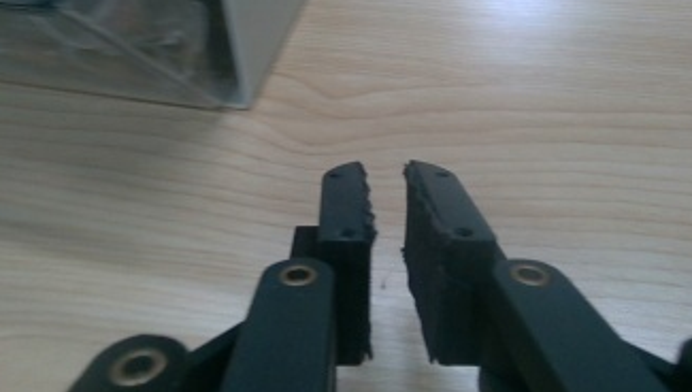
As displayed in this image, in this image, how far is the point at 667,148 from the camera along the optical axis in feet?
0.510

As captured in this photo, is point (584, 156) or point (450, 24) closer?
point (584, 156)

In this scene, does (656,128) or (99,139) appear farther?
(99,139)

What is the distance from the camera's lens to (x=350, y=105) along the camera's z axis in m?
0.180

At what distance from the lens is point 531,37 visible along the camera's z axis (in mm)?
191

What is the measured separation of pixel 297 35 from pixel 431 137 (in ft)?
0.278

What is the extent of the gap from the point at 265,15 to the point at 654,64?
0.505 feet

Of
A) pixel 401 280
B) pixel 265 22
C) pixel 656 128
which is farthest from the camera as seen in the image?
pixel 265 22

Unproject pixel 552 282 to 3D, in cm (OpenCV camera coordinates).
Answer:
(3.0, 1.3, 6.8)

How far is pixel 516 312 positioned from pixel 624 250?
9.6 centimetres

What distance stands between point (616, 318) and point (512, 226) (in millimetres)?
37

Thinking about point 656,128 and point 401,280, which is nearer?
point 401,280

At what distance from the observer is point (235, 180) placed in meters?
0.165

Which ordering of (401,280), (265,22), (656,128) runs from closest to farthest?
(401,280)
(656,128)
(265,22)

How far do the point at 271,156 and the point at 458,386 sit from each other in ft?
0.321

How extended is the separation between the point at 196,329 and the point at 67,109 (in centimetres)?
12.1

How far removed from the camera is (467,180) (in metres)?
0.156

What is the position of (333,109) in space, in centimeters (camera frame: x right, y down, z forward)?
(-0.5, -3.4, 18.0)

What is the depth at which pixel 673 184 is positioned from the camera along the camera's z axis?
0.148 metres

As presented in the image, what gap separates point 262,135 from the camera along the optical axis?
0.576 feet

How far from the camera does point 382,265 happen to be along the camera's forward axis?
0.467 feet

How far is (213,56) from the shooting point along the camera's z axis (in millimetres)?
163

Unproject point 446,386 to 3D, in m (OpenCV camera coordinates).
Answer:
(0.026, 0.049, 0.122)
